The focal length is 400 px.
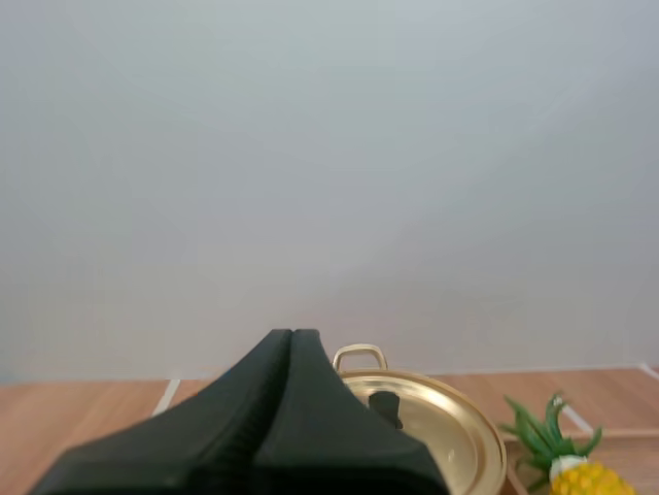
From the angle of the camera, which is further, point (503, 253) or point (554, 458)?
point (503, 253)

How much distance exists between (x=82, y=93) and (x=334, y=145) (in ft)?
0.854

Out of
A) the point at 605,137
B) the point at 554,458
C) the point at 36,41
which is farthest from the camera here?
the point at 605,137

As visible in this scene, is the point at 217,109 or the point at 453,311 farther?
the point at 453,311

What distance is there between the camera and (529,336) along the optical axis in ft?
1.684

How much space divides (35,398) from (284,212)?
1.153ft

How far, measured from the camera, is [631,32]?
416mm

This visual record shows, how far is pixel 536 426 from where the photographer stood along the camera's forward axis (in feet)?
1.057

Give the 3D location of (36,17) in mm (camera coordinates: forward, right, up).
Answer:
(378, -286, 218)

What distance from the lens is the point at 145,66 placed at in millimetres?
398

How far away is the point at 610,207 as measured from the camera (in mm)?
472

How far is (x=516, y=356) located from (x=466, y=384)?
3.18 inches

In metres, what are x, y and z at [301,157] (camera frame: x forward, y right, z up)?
(0.433, -0.039, 0.096)

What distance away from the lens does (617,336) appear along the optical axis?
523 millimetres

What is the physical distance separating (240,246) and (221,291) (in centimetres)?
5.9

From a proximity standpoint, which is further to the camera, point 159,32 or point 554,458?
point 159,32

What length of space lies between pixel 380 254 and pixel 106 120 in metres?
0.326

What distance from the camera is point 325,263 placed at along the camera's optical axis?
46.8cm

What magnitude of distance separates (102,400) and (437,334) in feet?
1.308

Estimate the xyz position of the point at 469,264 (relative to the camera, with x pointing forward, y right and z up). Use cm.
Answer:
(48.1, 15.9, -2.2)

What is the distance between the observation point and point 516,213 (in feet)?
1.533

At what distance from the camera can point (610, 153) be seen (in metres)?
0.453

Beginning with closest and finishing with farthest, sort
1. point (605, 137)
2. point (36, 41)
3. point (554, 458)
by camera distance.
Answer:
point (554, 458) < point (36, 41) < point (605, 137)
